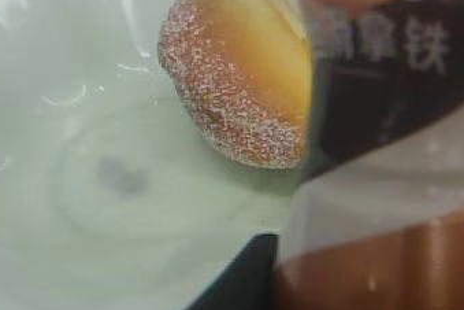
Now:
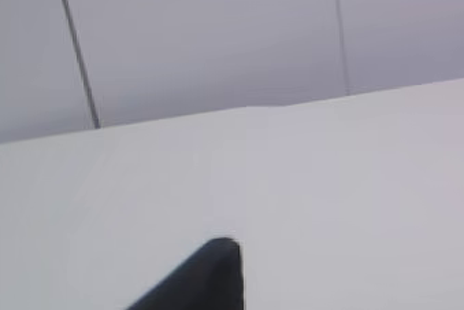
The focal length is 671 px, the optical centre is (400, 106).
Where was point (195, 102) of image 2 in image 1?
out of view
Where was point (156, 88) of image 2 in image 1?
out of view
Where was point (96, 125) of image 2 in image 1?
out of view
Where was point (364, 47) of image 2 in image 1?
out of view
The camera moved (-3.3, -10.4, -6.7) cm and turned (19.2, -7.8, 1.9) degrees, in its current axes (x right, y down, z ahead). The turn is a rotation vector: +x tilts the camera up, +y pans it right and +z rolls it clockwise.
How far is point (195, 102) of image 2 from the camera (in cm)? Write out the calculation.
In image 1: out of view, so can't triangulate
Depth ~ 100.1 cm
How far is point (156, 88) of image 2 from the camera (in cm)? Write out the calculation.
In image 1: out of view, so can't triangulate
Depth ~ 98.0 cm
